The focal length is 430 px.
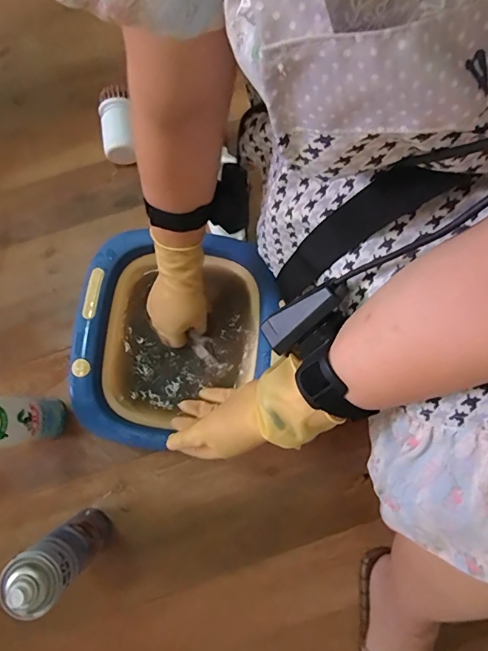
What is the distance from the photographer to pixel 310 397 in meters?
0.308

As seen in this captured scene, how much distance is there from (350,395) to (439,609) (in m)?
0.264

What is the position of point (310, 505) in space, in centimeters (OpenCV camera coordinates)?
(9.8, 26.5, 62.7)

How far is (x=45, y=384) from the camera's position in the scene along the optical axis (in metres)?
0.654

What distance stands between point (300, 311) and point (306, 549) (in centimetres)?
44.1

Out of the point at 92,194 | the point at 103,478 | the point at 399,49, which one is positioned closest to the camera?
the point at 399,49

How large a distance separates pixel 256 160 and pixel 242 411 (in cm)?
23.5

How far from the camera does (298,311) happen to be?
320mm

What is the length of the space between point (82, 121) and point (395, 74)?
0.719 m

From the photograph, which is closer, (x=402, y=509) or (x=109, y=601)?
(x=402, y=509)

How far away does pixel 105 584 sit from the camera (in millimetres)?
603

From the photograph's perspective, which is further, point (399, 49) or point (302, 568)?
point (302, 568)

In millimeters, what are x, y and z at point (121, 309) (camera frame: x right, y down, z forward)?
(-179, -24, 617)

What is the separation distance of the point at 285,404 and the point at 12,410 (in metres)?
0.378

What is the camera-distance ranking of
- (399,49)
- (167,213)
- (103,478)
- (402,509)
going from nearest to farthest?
(399,49)
(402,509)
(167,213)
(103,478)

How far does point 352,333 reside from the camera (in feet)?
0.939

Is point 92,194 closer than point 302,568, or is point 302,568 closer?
point 302,568

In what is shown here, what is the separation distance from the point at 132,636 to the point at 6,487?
286 millimetres

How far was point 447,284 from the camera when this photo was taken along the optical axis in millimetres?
237

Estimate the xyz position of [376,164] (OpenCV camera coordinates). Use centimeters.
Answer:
(7.3, -8.9, 23.9)

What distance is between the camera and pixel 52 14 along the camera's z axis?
78.8cm

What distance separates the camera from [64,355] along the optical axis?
2.204 ft

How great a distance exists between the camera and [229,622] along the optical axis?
598mm
